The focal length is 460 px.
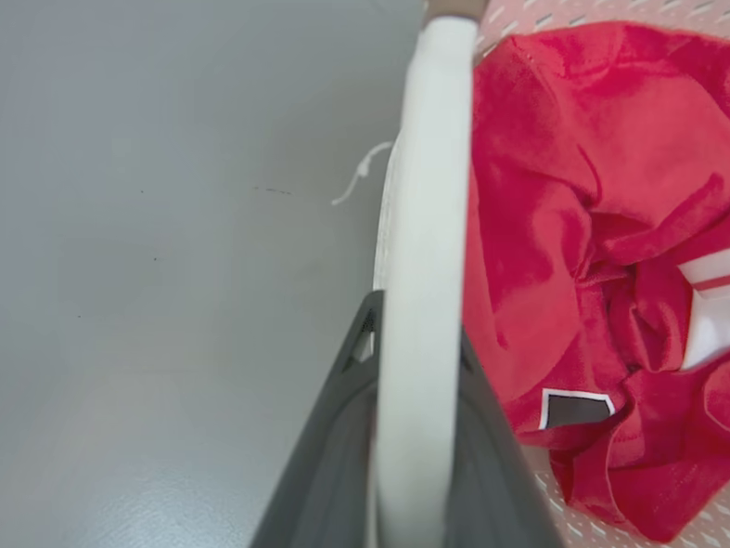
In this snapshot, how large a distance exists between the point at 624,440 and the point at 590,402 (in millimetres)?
24

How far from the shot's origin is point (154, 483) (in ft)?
0.64

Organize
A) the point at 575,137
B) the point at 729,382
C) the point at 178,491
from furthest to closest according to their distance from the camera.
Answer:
the point at 178,491 > the point at 729,382 > the point at 575,137

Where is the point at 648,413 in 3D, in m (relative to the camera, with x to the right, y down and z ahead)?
(0.114, 0.056, 0.173)

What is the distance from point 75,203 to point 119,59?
0.06 meters

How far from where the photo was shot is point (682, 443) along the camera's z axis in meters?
0.17

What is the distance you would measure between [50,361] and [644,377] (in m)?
0.24

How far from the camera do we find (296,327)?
0.20 metres

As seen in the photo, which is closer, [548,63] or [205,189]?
[548,63]

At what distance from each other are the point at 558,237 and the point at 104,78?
0.18 metres

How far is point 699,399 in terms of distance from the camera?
6.46 inches

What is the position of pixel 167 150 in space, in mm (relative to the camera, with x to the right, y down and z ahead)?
(-80, -50, 188)

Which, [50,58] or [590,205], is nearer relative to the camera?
[590,205]

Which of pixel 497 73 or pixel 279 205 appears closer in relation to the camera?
pixel 497 73

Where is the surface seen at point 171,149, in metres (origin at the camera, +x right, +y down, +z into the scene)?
(-0.078, -0.051, 0.188)

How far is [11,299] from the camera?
18.0 cm

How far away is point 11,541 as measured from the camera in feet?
0.60

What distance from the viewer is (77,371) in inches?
7.36

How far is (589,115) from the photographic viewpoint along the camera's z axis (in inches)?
5.00

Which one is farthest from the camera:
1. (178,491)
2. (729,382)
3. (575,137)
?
(178,491)

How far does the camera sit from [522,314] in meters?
0.13

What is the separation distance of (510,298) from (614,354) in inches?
3.05

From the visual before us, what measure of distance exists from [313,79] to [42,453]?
19.2 centimetres
